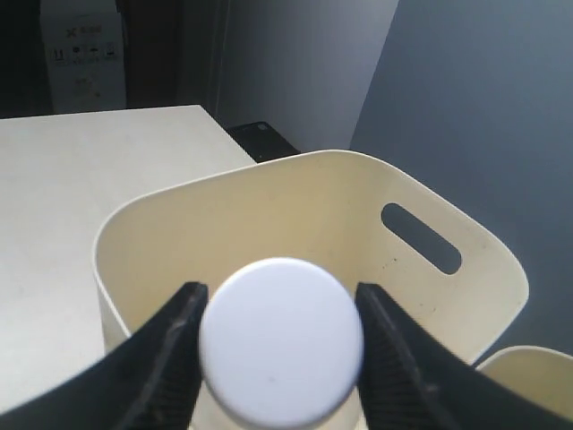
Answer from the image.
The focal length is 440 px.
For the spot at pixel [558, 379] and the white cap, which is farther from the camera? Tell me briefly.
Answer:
The spot at pixel [558, 379], I'd say.
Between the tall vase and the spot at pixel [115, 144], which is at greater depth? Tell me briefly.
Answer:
I'd need a view that shows the tall vase, and this one doesn't.
